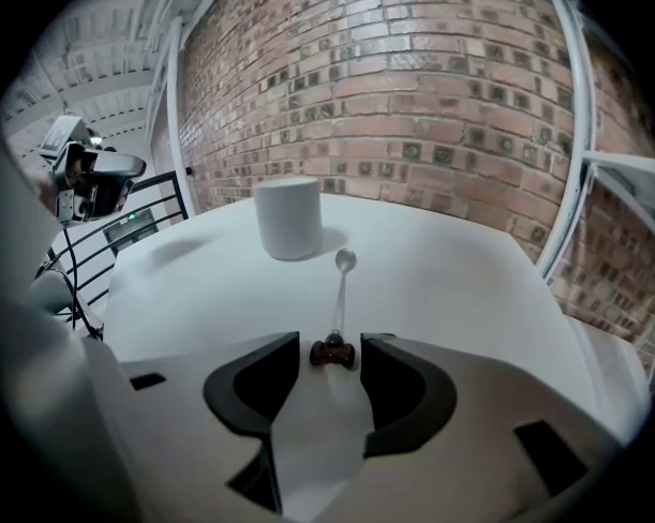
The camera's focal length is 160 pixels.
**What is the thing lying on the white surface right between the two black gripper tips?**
A spoon with a dark brown handle end

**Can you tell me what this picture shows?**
A gripper with black fingertips reaches toward a spoon on a white table, with a plain white cup behind it and a brick wall in the background.

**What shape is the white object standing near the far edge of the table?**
Roughly cylindrical

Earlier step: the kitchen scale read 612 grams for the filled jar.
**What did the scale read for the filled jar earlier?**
612 grams

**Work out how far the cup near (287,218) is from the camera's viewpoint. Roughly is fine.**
The depth is 166 mm.

